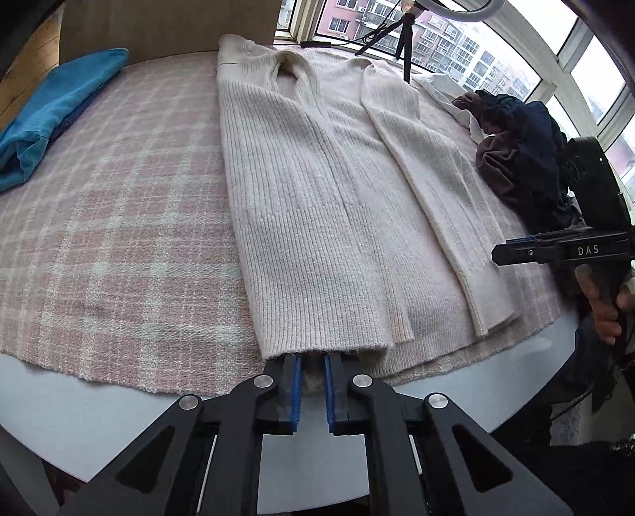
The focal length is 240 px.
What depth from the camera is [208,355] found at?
12.5cm

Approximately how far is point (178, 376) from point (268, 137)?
0.569ft

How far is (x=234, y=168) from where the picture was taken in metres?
0.149

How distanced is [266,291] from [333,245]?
0.043 m

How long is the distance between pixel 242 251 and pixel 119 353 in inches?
4.13

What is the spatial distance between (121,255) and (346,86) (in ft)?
1.220

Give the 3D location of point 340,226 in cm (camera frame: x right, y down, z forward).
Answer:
(1.6, -2.4, 13.9)

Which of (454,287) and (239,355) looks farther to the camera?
(454,287)

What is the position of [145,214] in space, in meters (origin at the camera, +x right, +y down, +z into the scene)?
(-0.128, -0.041, 0.151)

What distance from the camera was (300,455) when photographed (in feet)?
0.388

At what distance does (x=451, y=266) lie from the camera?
18.9cm

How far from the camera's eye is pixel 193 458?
4.7 centimetres

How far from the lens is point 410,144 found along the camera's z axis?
240 millimetres

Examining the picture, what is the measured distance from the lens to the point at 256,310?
0.384 ft

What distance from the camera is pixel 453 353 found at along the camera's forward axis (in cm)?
16.1

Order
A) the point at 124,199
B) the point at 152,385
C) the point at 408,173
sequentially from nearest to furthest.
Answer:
the point at 152,385 → the point at 124,199 → the point at 408,173

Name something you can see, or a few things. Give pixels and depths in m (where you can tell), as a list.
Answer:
- pink plaid cloth (119, 238): 0.139 m
- folded blue garment (52, 115)
- cream ribbed sweater (318, 199): 0.143 m
- small tripod (405, 40)
